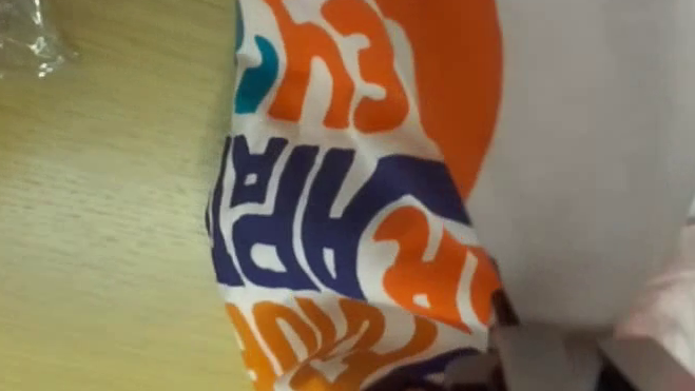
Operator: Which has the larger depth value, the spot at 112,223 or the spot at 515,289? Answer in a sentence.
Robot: The spot at 112,223 is farther.
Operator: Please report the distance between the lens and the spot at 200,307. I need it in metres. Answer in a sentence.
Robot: The spot at 200,307 sits about 0.312 m away.
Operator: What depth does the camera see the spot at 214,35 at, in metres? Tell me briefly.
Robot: Estimated at 0.259 m.
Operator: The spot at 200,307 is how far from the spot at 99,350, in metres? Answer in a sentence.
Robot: They're about 0.050 m apart.
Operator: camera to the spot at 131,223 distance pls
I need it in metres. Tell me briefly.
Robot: Somewhere near 0.295 m.
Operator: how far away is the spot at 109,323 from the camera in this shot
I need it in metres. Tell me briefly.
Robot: About 0.317 m.
